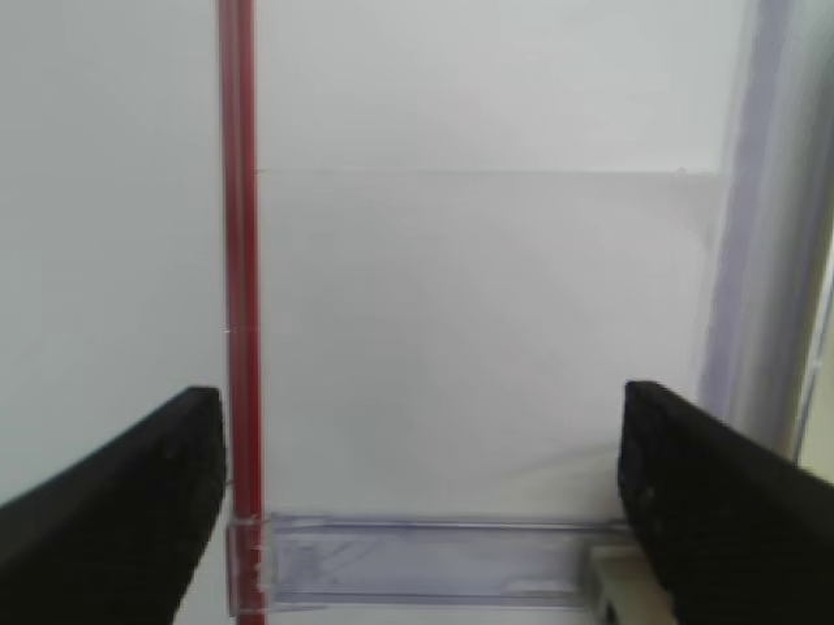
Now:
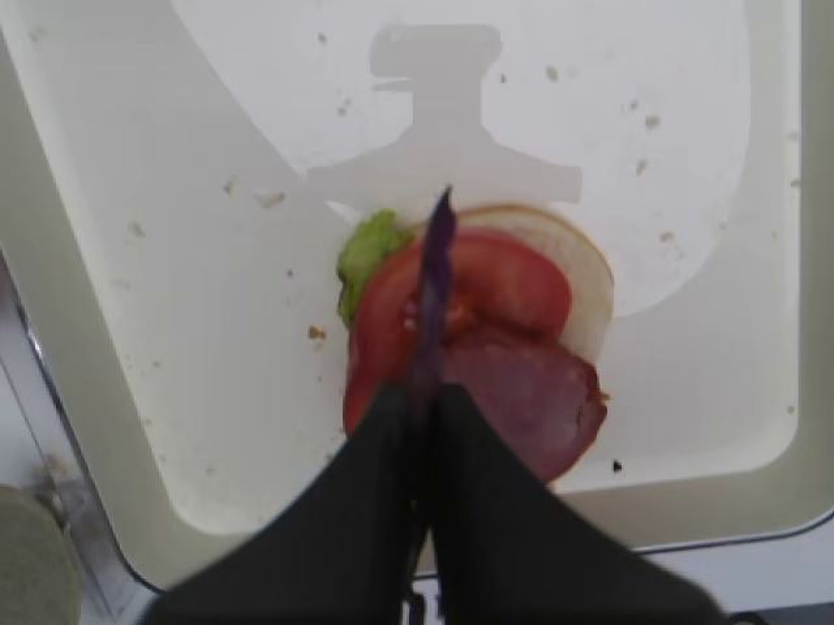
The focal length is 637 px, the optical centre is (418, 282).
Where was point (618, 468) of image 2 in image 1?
out of view
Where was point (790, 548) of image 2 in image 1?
out of view
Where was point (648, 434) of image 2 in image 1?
out of view
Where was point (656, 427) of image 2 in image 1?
out of view
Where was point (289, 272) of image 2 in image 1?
out of view
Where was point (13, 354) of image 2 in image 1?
out of view
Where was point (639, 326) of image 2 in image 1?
out of view
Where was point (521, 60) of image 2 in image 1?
out of view
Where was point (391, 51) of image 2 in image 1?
out of view
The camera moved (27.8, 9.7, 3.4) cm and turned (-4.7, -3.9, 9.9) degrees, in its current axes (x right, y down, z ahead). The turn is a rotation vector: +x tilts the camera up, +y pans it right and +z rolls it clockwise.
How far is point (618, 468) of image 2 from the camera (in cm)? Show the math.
Same point in image 1: out of view, so can't triangulate
Depth by eye ≈ 23.4 cm
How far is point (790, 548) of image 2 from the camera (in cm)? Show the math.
Same point in image 1: out of view, so can't triangulate
Depth by eye ≈ 24.3 cm
